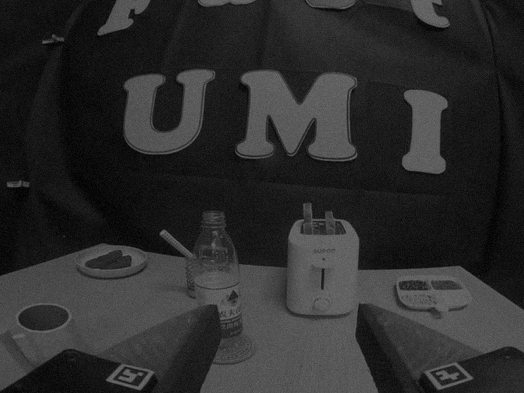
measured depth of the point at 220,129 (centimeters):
78.2
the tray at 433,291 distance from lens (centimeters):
43.4
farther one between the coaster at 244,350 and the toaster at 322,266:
toaster
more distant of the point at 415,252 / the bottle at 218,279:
point at 415,252
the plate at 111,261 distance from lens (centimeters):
61.7
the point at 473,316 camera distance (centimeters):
34.4
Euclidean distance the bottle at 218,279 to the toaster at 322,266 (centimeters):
17.4
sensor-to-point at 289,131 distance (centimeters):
75.2
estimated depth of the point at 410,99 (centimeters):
70.4
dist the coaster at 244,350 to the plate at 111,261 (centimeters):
45.8
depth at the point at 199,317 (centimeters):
12.9
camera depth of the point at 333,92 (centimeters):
72.9
